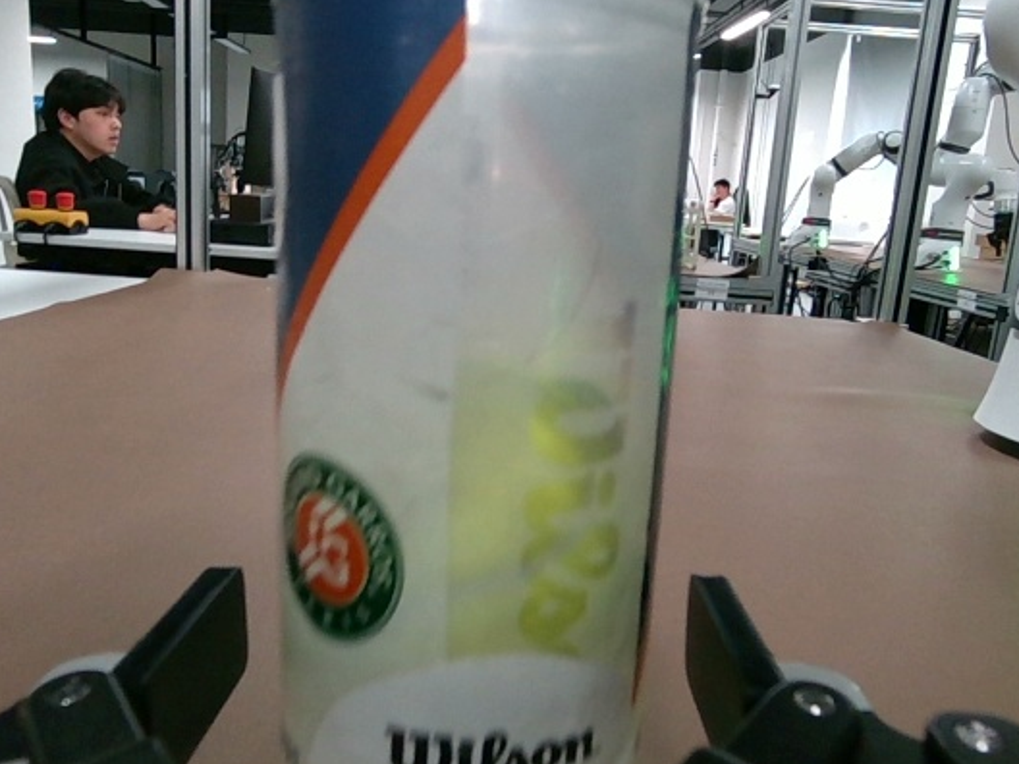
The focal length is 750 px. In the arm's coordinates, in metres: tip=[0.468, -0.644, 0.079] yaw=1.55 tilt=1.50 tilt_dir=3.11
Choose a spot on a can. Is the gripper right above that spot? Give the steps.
Can: at (479, 346)
Going straight down, the gripper lands: below the picture
Offset right in the picture ~ 0.001 m
Offset up in the picture ~ -0.047 m (as if seen from straight overhead; perspective puts the point's pixel above the landing spot)
Picture right, in the arm's axes = (cos(yaw), sin(yaw)) = (cos(1.55), sin(1.55)) = (0.021, 1.000)
Picture up, in the arm's axes = (-sin(yaw), cos(yaw)) = (-1.000, 0.021)
Move = offset right * picture right + offset up * picture up = 0.001 * (0.021, 1.000) + (-0.047) * (-1.000, 0.021) = (0.047, 0.000) m
Target = tip + move = (0.468, -0.644) + (0.047, 0.000) = (0.515, -0.644) m
Distance to move = sqrt(0.047**2 + 0.000**2) = 0.047 m
Lined up (within 0.02 m)? 0.047 >= 0.02, so no
